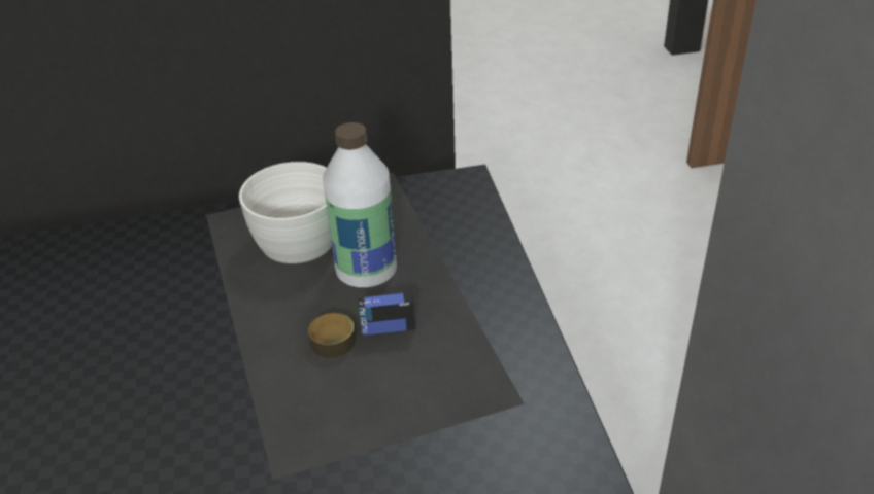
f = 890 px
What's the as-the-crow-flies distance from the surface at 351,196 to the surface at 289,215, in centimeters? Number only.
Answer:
19.4
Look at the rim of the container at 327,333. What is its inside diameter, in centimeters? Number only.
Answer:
4.3
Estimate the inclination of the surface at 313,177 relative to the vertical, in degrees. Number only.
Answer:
3
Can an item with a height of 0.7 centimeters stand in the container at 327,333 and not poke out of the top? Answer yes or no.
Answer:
Yes
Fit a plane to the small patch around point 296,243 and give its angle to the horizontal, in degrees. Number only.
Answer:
81
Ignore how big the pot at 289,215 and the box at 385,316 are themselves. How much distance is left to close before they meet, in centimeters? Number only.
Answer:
11.4
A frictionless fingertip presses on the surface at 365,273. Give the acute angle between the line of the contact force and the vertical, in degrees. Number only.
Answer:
89
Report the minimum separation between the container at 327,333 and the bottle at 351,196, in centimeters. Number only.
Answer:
6.1
